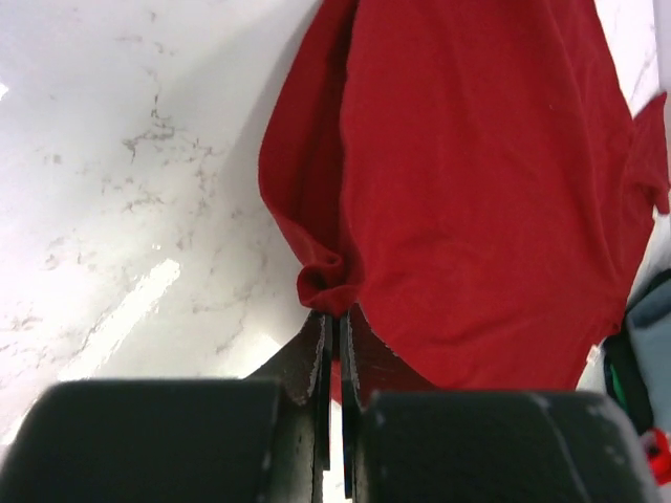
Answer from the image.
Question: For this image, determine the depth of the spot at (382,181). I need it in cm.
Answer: Approximately 26.2cm.

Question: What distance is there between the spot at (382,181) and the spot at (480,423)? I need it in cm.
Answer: Approximately 23.9cm.

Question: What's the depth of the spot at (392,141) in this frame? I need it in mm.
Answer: Approximately 268mm.

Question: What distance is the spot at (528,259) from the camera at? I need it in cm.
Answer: Approximately 39.8cm.

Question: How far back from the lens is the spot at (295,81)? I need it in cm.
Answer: Approximately 22.4cm.

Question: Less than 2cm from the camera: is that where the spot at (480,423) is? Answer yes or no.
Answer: No.

